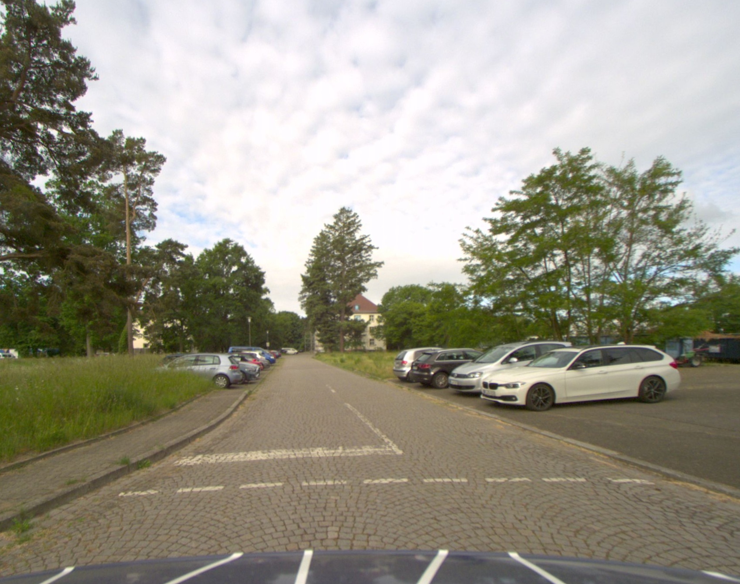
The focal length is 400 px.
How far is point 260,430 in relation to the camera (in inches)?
311

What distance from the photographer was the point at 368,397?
43.0 ft

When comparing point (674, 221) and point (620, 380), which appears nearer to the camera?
point (620, 380)

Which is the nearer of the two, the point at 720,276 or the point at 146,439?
the point at 146,439

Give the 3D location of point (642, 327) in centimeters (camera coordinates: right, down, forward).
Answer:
(1292, 195, 2169)

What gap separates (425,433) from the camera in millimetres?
7639

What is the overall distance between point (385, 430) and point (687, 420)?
20.0 ft

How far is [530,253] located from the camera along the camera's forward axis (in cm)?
2190

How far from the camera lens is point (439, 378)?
14.7 m

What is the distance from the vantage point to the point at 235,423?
8823 mm

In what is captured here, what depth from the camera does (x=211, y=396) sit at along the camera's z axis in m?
12.7

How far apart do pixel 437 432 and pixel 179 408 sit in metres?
6.50

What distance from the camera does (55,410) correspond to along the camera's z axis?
237 inches

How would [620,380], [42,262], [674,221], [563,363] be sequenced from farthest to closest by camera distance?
[674,221] > [42,262] > [563,363] > [620,380]

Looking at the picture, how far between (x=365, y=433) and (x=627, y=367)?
267 inches

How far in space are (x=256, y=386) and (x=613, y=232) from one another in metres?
18.1

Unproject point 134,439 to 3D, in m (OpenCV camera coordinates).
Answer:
(-4.43, 2.72, 6.58)

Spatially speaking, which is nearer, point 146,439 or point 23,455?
point 23,455

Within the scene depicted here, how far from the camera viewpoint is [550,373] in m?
10.1

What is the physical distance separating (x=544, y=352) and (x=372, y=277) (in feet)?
209

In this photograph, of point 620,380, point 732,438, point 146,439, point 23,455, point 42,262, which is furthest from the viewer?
point 42,262

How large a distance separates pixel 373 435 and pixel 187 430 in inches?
151

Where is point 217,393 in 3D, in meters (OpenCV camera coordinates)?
(-5.61, 3.66, 13.47)
